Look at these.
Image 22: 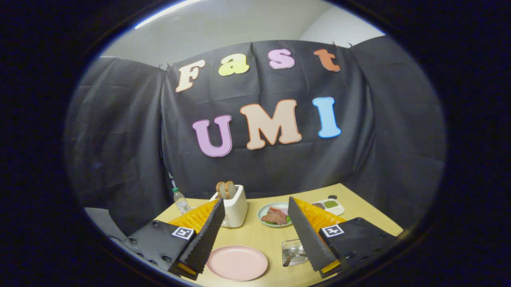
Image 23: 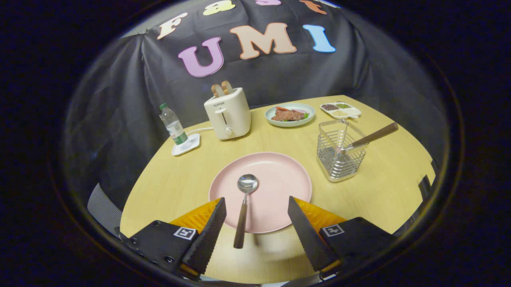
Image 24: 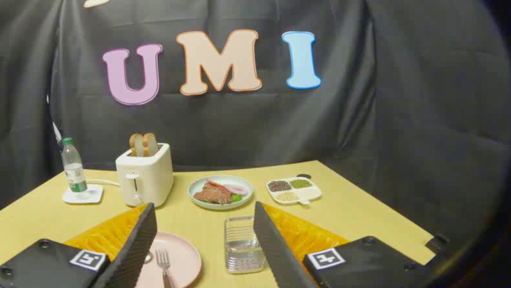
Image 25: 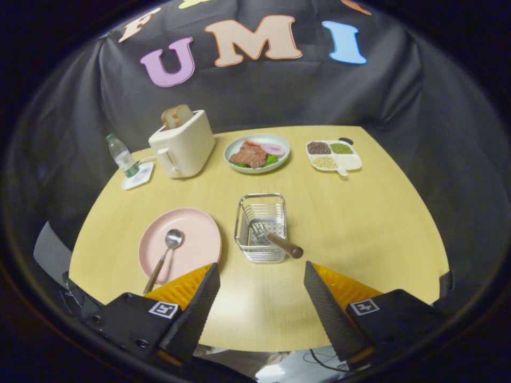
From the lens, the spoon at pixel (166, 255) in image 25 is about 32 cm away.
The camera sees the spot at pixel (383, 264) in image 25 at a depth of 24 cm.
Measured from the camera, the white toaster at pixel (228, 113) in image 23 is 39 cm away.
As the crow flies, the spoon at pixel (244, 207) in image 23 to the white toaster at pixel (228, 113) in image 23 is 31 cm.
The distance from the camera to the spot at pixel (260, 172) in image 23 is 29 cm.
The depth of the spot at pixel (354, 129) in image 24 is 94 cm.
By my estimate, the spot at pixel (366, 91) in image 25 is 48 cm from the camera.
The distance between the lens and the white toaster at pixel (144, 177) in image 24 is 49 cm.
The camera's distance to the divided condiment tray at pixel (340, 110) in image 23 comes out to 45 cm.
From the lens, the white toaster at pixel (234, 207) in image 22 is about 46 cm away.
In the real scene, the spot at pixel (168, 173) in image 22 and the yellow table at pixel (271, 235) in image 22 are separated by 88 cm, point to point.
